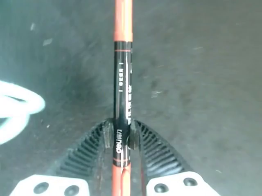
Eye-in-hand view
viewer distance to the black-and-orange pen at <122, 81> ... 12 cm
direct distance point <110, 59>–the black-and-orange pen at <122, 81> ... 7 cm
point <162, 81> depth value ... 20 cm
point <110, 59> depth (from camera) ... 19 cm
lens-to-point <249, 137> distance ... 23 cm
